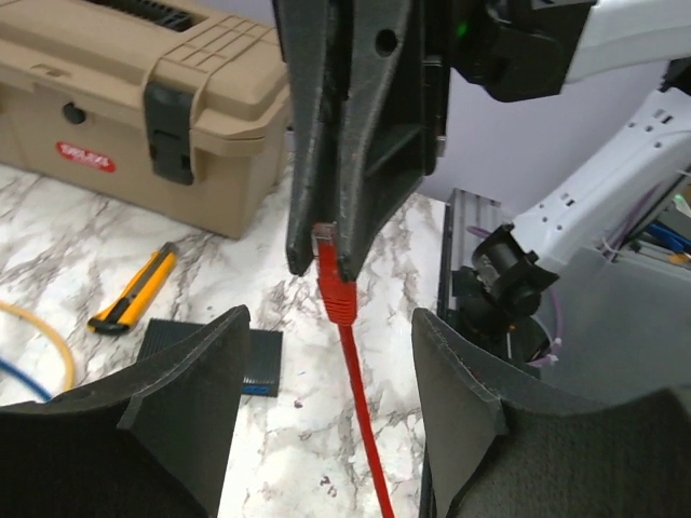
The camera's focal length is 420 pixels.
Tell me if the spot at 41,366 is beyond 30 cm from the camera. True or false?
True
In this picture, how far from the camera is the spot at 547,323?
The spot at 547,323 sits about 61.1 cm away.
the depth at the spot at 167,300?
Approximately 49.1 cm.
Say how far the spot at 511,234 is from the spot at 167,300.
approx 40.1 cm
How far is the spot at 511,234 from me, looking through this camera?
47.4 cm.
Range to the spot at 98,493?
It's about 6.3 cm away.
